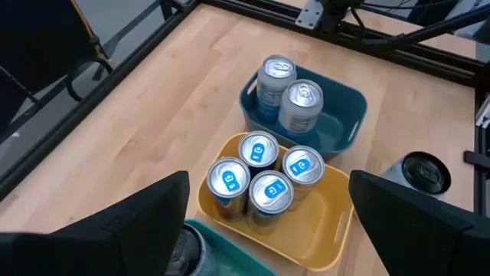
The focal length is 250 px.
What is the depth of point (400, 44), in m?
0.559
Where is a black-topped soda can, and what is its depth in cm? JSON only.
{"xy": [419, 172], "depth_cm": 28.4}
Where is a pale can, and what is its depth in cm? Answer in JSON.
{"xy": [276, 73], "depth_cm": 39.9}
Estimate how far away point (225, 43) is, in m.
0.618
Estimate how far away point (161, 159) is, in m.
0.452
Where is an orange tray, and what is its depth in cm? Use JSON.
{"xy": [307, 238], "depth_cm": 38.6}
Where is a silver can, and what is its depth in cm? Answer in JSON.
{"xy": [228, 173], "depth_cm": 29.5}
